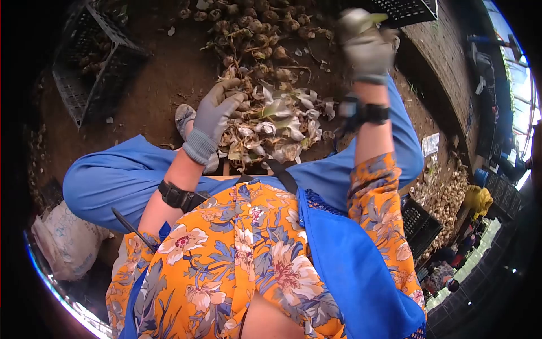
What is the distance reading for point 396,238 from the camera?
0.176 metres

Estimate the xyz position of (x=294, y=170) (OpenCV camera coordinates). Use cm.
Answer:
(3.3, 1.6, 42.2)

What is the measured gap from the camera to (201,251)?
0.496 feet

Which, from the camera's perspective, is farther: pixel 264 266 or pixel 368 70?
pixel 368 70

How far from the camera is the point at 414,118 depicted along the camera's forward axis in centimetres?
73.2

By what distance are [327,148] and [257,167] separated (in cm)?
28.8

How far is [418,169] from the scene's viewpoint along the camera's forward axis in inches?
13.96

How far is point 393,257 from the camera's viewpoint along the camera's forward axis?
0.533ft

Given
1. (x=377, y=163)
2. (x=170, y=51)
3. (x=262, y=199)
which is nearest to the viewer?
(x=262, y=199)

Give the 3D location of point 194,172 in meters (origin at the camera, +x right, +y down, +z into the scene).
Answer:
(-0.147, 0.014, 0.269)

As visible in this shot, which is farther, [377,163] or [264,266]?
[377,163]

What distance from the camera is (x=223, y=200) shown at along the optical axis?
0.255 metres

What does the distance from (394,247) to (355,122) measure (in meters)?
0.214

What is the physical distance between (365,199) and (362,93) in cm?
18.8

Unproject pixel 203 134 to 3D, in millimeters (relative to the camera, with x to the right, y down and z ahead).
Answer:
(-124, -47, 257)

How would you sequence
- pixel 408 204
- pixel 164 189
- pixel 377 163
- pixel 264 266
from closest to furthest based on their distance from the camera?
pixel 264 266 → pixel 164 189 → pixel 377 163 → pixel 408 204

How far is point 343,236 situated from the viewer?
18.2cm

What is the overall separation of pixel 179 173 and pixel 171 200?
0.049m

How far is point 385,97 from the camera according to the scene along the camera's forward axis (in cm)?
26.6

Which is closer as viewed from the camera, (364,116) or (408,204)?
(364,116)

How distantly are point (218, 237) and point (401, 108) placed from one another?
534mm

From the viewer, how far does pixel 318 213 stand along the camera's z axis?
20.4 cm

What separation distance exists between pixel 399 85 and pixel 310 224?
0.836 meters
